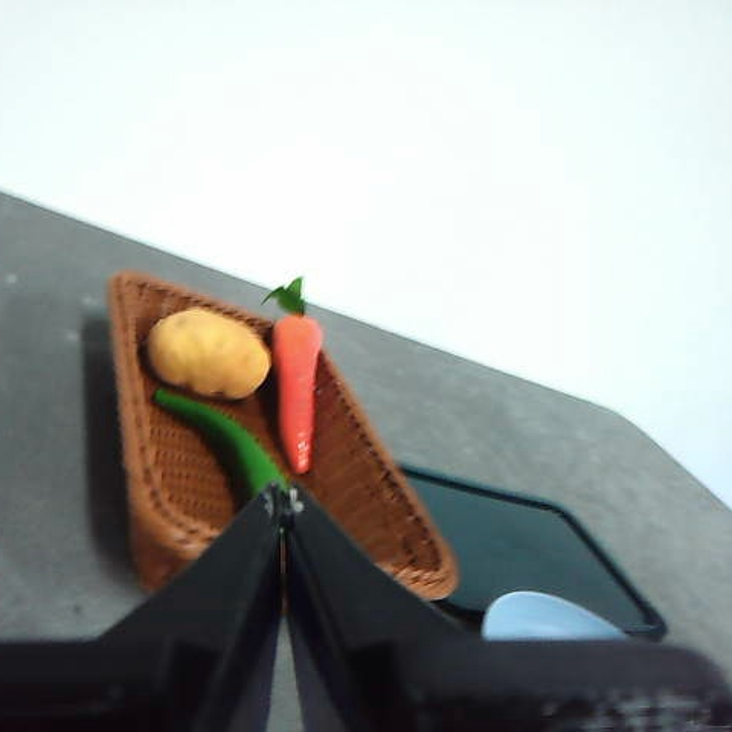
Question: As the camera sees it, are both 'the gripper isn't left of the pepper @ [218, 435]' and 'the pepper @ [218, 435] isn't right of the gripper' true?
A. no B. yes
Answer: B

Question: If the image were rotated by four quarter turns, would the plate @ [537, 613] sit on the right or left?
A. left B. right
Answer: B

